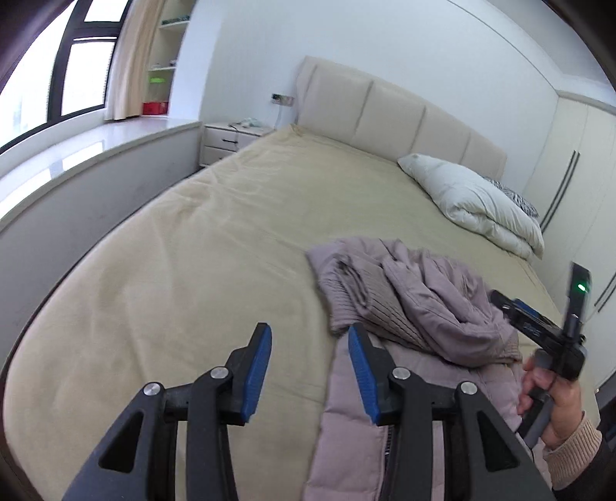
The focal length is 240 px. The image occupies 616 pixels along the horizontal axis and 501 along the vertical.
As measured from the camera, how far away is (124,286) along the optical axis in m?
0.252

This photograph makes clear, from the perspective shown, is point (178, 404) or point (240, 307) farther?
point (240, 307)

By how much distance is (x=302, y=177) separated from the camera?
74.6cm

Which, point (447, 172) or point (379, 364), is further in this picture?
point (447, 172)

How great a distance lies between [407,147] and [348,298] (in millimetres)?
1689

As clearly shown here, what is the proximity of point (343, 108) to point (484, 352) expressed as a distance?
1750 millimetres

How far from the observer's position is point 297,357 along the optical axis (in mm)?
259

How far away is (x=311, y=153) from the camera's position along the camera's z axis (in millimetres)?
1085

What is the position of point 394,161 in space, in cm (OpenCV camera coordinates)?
(66.5, -80.6, 160.0)

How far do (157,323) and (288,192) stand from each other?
0.488 m

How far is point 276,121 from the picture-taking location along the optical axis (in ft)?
5.485

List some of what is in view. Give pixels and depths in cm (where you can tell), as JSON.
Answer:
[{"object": "nightstand", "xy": [231, 141], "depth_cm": 147.9}, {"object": "window ledge", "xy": [77, 162]}]

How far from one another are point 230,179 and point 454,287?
58.9cm

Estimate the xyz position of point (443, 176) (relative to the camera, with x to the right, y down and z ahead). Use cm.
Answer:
(72.4, -48.2, 105.0)

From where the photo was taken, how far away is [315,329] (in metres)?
0.293

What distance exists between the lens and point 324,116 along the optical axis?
1504mm

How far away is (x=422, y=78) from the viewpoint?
4.160 ft

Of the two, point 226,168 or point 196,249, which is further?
point 226,168
